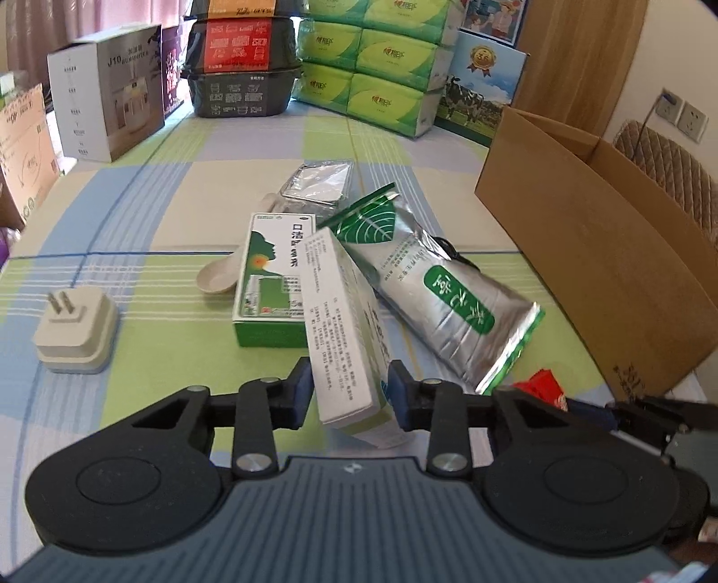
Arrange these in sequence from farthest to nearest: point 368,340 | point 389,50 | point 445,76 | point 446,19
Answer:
point 445,76
point 389,50
point 446,19
point 368,340

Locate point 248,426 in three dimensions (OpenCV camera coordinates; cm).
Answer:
(-2.5, 3.5, 7.4)

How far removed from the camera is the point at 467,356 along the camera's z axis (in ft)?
0.72

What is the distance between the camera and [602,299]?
0.23 metres

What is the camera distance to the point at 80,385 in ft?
0.55

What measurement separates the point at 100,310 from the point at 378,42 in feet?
1.67

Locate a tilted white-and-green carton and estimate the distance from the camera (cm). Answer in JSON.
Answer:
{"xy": [346, 323], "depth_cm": 15.3}

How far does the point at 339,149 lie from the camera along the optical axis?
0.44 meters

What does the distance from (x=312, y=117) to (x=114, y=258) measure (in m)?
0.40

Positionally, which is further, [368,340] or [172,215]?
[172,215]

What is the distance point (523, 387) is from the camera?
0.642ft

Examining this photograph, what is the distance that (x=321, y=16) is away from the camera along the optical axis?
431 millimetres

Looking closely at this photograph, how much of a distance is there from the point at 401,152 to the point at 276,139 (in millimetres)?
182

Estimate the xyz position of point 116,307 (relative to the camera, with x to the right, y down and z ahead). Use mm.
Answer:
(-179, 17, 209)

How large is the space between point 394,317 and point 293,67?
0.44 meters

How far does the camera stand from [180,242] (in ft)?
0.90

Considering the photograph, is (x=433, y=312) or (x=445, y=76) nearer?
(x=433, y=312)

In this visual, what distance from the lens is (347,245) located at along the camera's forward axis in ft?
0.91
